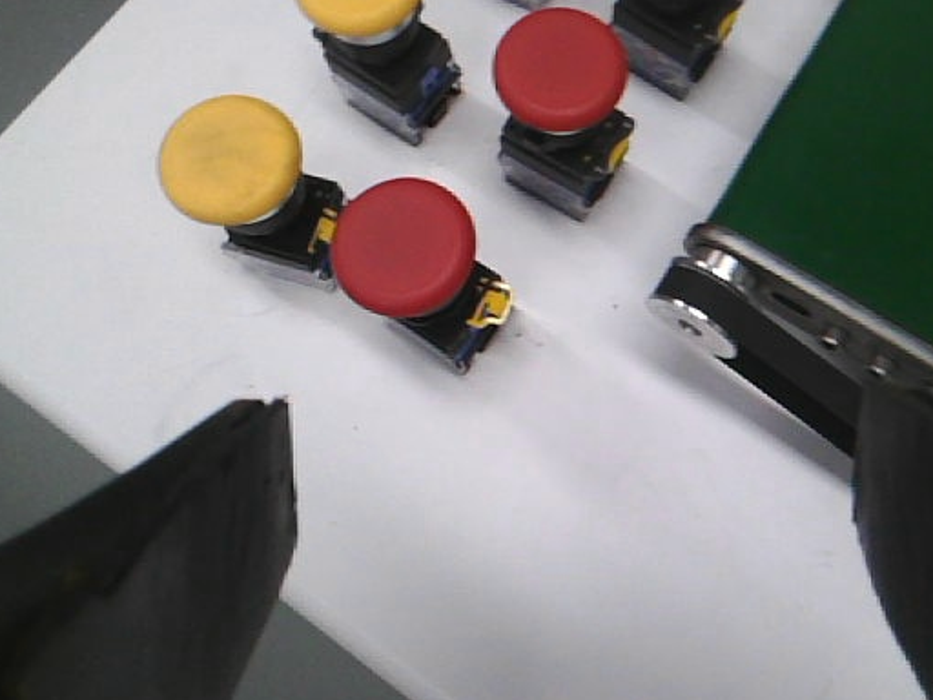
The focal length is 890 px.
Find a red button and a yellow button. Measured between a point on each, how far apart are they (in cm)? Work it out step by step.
Red button: at (560, 61), depth ≈ 25.0 cm
Yellow button: at (232, 155), depth ≈ 24.2 cm
Gap in the image plane ≈ 9.2 cm
Depth gap = 25.0 - 24.2 = 0.8 cm
Total distance = √(gap in the image plane² + depth gap²) = √(9.2² + 0.8²) = 9.2 cm
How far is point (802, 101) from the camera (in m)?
0.25
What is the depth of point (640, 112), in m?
0.33
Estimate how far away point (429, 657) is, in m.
0.27
